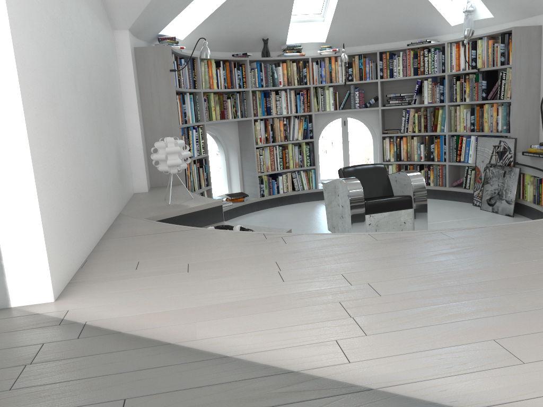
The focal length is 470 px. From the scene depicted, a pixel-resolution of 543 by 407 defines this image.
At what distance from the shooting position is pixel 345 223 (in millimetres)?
4587

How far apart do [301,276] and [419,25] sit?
17.3 feet

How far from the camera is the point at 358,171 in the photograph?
197 inches

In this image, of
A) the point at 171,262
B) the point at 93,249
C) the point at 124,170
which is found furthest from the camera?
the point at 124,170

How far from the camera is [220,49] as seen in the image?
20.4ft

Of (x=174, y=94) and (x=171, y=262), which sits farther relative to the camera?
(x=174, y=94)

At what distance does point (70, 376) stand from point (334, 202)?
146 inches

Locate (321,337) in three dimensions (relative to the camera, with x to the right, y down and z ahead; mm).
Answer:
(152, 453, 1438)

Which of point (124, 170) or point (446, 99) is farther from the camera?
point (446, 99)

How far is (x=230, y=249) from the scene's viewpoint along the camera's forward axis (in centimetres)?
241

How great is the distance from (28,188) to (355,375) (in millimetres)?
1374

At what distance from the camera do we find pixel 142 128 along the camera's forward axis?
4.51 meters

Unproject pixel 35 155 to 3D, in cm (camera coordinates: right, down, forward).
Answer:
(-92, -13, 184)

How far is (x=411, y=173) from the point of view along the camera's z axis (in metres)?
4.67

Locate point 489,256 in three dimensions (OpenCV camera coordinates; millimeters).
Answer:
(940, 289, 2030)

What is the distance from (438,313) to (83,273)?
5.20ft

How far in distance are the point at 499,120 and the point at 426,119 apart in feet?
3.34

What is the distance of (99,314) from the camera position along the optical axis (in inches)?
68.0

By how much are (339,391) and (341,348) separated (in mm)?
211

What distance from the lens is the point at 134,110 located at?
4315 millimetres

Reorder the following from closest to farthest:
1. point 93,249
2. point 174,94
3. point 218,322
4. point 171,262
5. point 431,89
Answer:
1. point 218,322
2. point 171,262
3. point 93,249
4. point 174,94
5. point 431,89

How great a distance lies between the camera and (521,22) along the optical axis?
212 inches

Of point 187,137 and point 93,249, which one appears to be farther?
point 187,137
